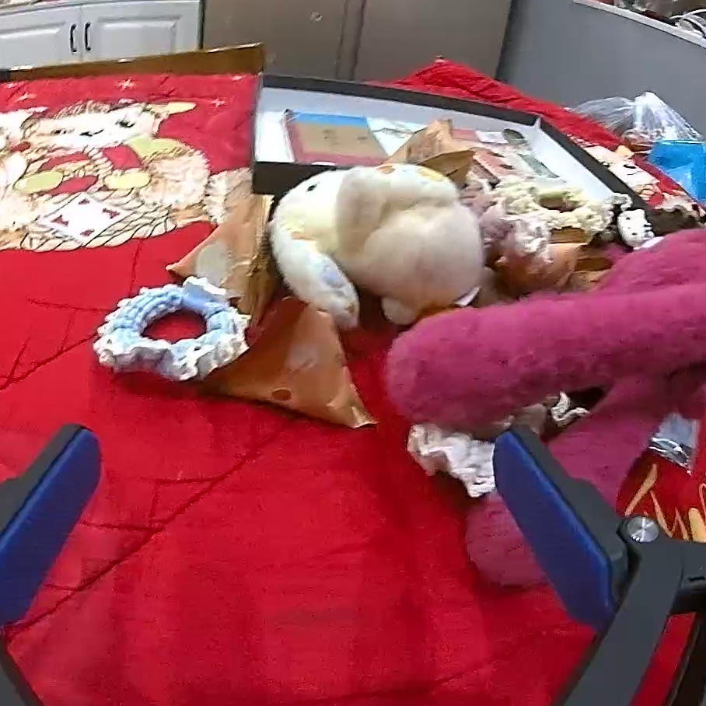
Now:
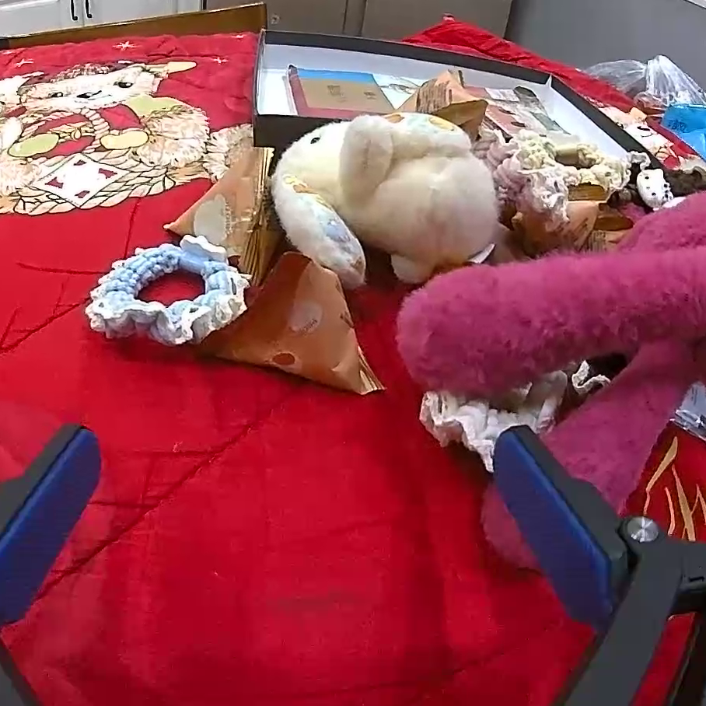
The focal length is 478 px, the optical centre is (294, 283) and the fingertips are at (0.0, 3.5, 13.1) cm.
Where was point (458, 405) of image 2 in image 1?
[442, 436]
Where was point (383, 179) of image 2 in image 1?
[375, 228]
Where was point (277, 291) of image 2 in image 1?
[276, 332]
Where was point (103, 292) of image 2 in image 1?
[111, 329]
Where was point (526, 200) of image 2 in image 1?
[509, 245]
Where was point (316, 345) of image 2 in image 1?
[312, 382]
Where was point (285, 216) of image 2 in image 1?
[283, 262]
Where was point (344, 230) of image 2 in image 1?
[339, 275]
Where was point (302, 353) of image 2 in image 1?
[298, 390]
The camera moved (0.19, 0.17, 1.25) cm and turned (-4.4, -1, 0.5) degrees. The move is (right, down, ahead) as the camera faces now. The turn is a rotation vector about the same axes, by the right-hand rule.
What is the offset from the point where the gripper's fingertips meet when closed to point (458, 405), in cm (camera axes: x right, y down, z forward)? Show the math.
In image 1: (442, 436)
Lens distortion: too large to triangulate
Estimated depth ≈ 12.6 cm
Right of the camera ≈ 4.6 cm
Down from the camera ≈ 3.4 cm
Offset = (right, down, depth) − fingertips = (4.6, 3.4, 12.6) − (0.0, 3.5, 13.1) = (4.6, -0.1, -0.5) cm
Between the fingers? maybe
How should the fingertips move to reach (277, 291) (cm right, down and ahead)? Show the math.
In image 1: (276, 332)
Lens distortion: small
Without the rotation = (276, 332) rotated by (4.4, 1, -0.5) degrees = (285, 295)
Shift in x = 285 − 277 = 8 px, too small to triangulate
Estimated depth ≈ 15.1 cm
Right of the camera = (x − centre x) × depth ÷ focal length = (277 − 294) × 15.1 ÷ 478 = -0.5 cm
Down from the camera = (y − centre y) × depth ÷ focal length = (291 − 283) × 15.1 ÷ 478 = 0.3 cm
Offset = (right, down, depth) − fingertips = (-0.5, 0.3, 15.1) − (0.0, 3.5, 13.1) = (-0.5, -3.2, 2.0) cm
Between the fingers? no
